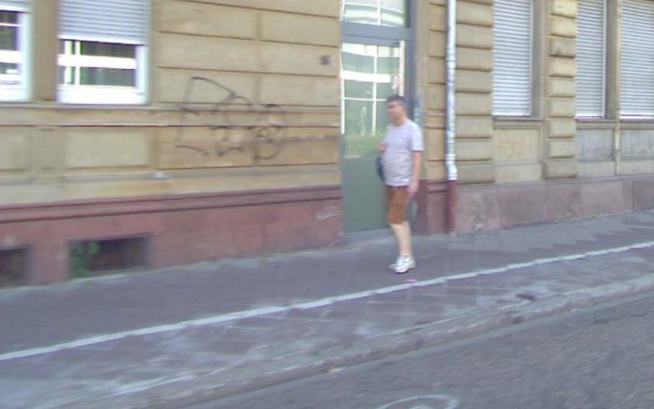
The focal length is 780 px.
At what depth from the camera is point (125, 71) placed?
7.77 metres

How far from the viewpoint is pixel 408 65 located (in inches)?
370

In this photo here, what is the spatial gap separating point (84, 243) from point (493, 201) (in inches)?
198

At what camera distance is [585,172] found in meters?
11.4

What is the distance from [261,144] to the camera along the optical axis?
26.4 feet

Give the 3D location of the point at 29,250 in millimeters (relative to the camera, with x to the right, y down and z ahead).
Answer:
(-2451, 344, 6747)

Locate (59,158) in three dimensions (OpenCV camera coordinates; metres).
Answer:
(-2.29, -0.39, 6.90)

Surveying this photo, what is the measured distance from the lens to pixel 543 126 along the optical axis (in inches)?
423

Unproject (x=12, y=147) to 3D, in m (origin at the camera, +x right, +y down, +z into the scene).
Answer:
(-2.59, -0.47, 6.64)

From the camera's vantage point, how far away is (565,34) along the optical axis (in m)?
10.7

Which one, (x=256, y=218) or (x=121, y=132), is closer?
(x=121, y=132)

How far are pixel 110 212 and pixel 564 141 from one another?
653cm

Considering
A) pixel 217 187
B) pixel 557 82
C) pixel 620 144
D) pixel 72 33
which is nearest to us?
pixel 72 33

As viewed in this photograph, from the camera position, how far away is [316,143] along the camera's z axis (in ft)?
27.6

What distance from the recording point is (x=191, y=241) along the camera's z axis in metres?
7.60

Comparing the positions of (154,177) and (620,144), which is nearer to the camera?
(154,177)

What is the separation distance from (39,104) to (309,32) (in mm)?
2843

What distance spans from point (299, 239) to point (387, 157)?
136 cm

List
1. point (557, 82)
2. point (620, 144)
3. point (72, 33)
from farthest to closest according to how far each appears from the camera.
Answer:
point (620, 144) → point (557, 82) → point (72, 33)

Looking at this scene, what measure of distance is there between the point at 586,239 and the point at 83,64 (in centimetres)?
604

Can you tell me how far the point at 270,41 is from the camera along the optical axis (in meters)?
7.99

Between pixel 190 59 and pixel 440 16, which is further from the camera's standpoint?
pixel 440 16

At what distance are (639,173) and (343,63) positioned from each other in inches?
230
